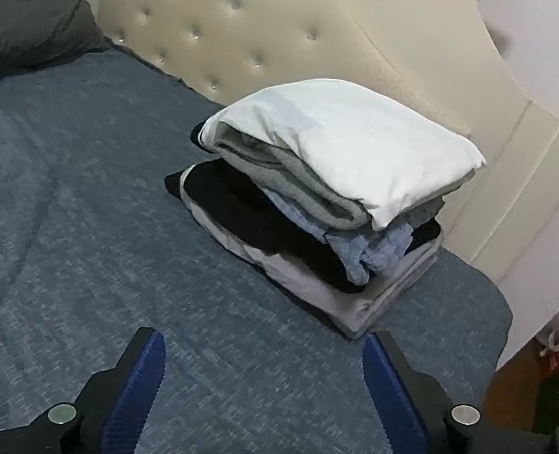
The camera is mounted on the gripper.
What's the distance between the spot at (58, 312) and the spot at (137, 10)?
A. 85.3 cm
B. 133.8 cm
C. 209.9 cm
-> A
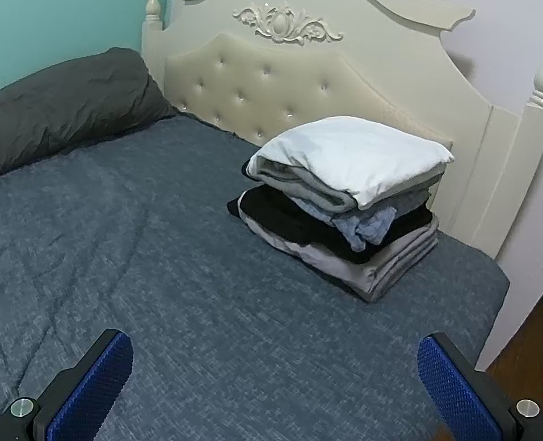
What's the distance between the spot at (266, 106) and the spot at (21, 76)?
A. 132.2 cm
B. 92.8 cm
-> B
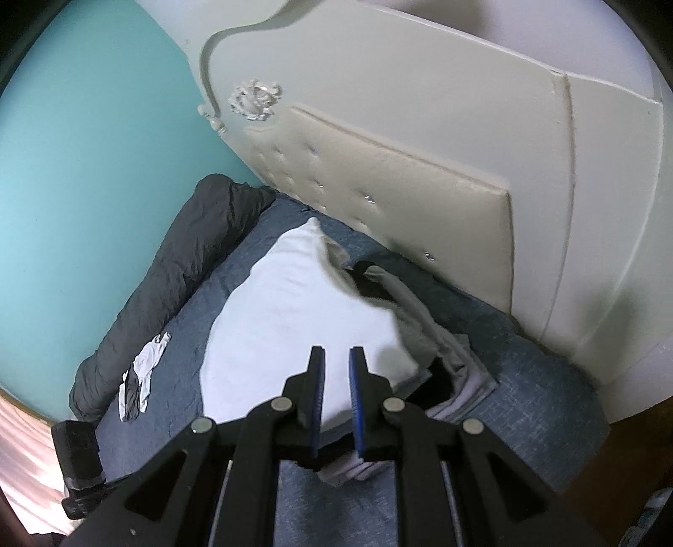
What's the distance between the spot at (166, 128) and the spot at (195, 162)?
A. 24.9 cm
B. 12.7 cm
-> A
